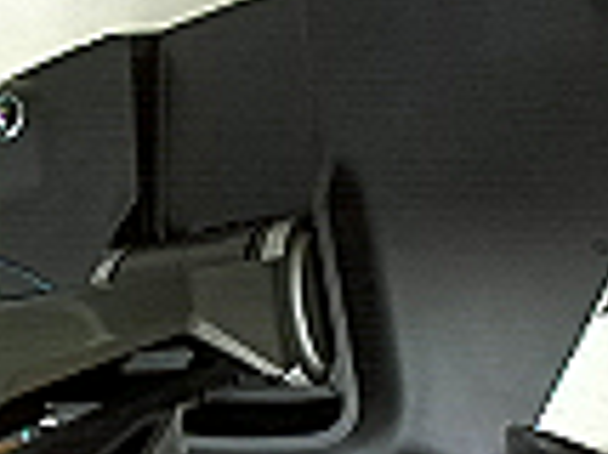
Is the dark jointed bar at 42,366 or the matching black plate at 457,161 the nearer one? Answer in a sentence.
Measured from the camera, the closer of the dark jointed bar at 42,366 and the matching black plate at 457,161 is the dark jointed bar.
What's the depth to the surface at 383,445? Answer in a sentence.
The z-distance from the camera to the surface at 383,445 is 380 millimeters.
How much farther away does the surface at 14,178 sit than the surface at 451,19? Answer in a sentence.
Relative to the surface at 451,19, the surface at 14,178 is further back by 156 millimeters.
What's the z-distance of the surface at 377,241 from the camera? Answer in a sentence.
The camera sees the surface at 377,241 at a depth of 398 millimeters.
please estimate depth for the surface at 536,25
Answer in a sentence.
The distance between the camera and the surface at 536,25 comes out to 384 millimeters.
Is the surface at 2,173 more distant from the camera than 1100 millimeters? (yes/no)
no
